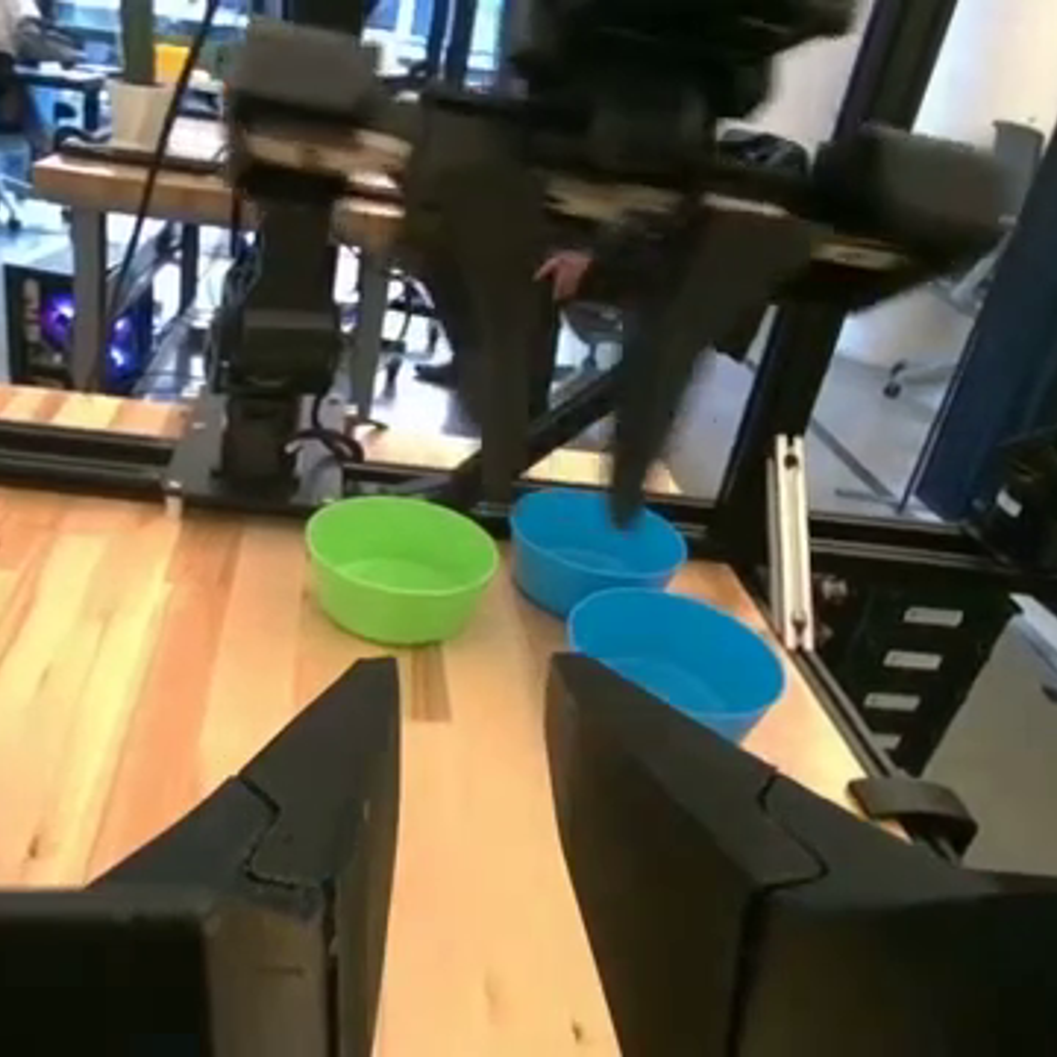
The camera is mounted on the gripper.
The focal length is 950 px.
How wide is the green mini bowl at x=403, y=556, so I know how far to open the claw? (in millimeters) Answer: 113
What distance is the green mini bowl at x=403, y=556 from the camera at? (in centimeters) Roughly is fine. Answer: 63
